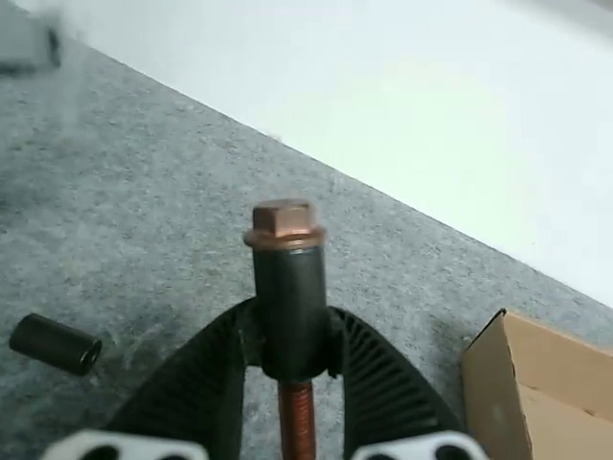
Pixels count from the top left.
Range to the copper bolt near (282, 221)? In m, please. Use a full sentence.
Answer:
The estimated depth of the copper bolt near (282, 221) from the camera is 0.109 meters.
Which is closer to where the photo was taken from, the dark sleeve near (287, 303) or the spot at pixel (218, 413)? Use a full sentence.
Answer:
Comparing the dark sleeve near (287, 303) and the spot at pixel (218, 413), the smaller distance from the camera belongs to the spot at pixel (218, 413).
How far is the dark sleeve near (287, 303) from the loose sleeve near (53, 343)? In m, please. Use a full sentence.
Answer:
Going straight from the dark sleeve near (287, 303) to the loose sleeve near (53, 343) covers 0.139 meters.
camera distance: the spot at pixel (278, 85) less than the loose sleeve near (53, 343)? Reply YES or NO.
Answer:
NO.
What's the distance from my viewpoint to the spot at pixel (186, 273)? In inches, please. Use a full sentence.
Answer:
The distance from the camera to the spot at pixel (186, 273) is 10.5 inches.
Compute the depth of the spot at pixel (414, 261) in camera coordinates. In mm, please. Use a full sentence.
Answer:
The range from the camera to the spot at pixel (414, 261) is 369 millimeters.
